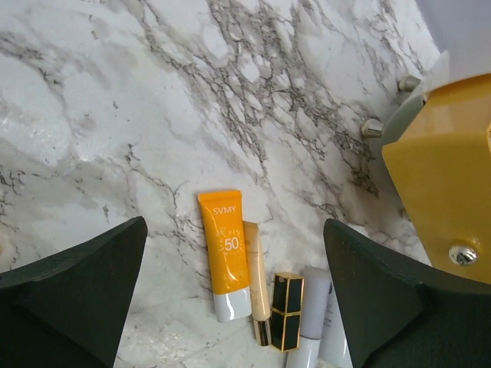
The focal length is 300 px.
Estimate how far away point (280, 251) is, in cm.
32.6
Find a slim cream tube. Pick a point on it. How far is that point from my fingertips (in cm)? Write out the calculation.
Where the fingertips would meet: at (234, 225), depth ≈ 14.9 cm
Slim cream tube: at (261, 310), depth ≈ 29.0 cm
Ahead = object depth − fingertip depth = 29.0 − 14.9 = 14.1 cm
Right of the fingertips ≈ 2.0 cm
Down from the fingertips ≈ 10.0 cm
Total distance = √(ahead² + right² + down²) = √(14.1² + 2.0² + 10.0²) = 17.4 cm
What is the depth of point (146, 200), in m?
0.248
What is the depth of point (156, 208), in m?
0.253
